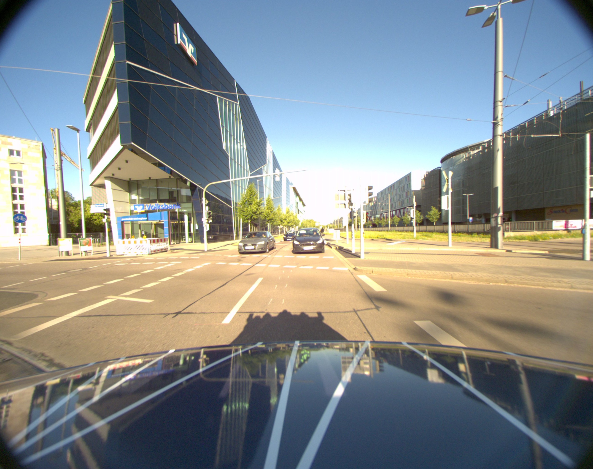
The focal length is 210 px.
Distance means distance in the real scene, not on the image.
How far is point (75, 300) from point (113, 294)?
2.34ft

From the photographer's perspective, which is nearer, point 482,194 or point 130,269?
point 130,269

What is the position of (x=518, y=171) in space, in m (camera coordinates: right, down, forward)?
(50.76, -14.87, 47.76)

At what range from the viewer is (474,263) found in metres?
6.41

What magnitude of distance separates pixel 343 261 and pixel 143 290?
608cm

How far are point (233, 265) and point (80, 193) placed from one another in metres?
13.6

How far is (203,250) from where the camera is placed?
1641cm

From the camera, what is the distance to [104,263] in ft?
36.0

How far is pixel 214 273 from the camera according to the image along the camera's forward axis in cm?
784

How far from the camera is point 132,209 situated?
27001 millimetres

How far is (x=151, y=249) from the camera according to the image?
15733 mm

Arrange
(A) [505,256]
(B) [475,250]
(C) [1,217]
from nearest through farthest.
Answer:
(A) [505,256] < (B) [475,250] < (C) [1,217]

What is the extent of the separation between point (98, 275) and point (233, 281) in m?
6.09

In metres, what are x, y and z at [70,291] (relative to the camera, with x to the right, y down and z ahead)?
(-6.57, 1.58, 6.04)

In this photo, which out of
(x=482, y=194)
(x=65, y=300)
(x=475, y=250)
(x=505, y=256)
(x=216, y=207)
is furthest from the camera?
(x=482, y=194)

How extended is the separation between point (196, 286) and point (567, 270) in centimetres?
991

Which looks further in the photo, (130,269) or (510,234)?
(510,234)

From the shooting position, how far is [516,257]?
7083 mm

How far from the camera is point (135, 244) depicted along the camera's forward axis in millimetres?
13569

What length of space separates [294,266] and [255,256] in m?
4.43

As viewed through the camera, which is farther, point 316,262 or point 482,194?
point 482,194

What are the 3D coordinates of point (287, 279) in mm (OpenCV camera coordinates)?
(-332, 1328, 6491)

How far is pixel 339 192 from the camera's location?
16.7 metres
